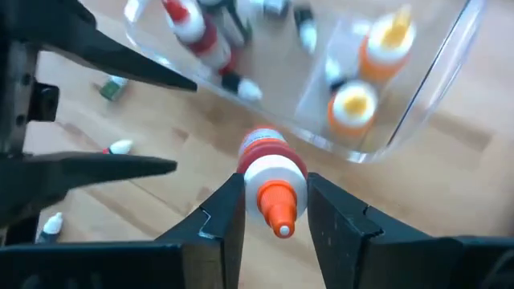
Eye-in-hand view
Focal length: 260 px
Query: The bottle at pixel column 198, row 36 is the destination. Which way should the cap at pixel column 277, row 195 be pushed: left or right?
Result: Left
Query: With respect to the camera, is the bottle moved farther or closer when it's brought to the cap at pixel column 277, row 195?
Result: Closer
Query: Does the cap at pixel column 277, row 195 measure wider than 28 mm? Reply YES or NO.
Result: NO
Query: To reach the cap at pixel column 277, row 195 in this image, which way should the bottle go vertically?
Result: Down
